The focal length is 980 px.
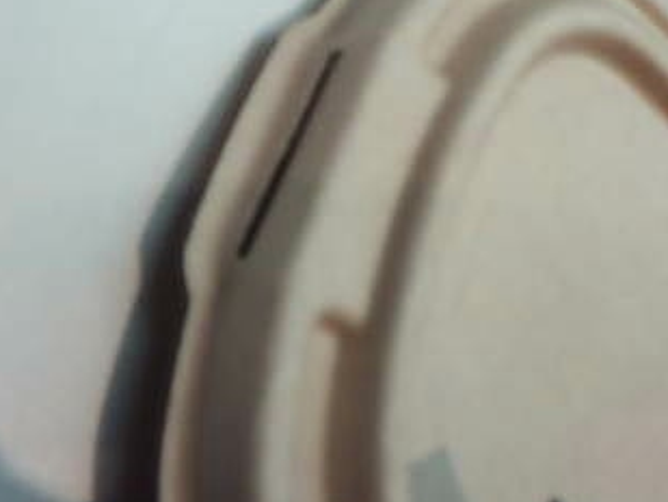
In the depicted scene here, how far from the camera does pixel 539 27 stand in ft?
0.392

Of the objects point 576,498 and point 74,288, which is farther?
point 576,498

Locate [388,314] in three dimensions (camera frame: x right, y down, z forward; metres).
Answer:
(0.006, 0.007, 0.104)

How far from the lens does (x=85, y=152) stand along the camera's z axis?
10.3cm

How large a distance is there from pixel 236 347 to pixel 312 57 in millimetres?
33

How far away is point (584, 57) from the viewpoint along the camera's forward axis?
0.132 metres

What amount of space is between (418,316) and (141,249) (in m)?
0.030

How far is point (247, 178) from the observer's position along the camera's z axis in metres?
0.105

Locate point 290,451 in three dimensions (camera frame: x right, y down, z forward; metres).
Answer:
(-0.004, 0.019, 0.099)

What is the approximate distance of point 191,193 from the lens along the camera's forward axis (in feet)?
0.357

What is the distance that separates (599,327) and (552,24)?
0.043 m

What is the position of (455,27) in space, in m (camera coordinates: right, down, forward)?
(0.014, -0.027, 0.115)

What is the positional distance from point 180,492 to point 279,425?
1.2cm

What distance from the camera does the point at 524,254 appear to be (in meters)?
0.127

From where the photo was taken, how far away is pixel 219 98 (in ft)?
0.363

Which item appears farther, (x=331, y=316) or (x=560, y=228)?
(x=560, y=228)

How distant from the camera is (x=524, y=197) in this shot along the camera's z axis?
0.127 m

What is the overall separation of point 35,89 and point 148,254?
0.020m

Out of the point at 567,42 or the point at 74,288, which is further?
the point at 567,42

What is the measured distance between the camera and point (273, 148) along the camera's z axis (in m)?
0.106

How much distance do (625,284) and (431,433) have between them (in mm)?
41
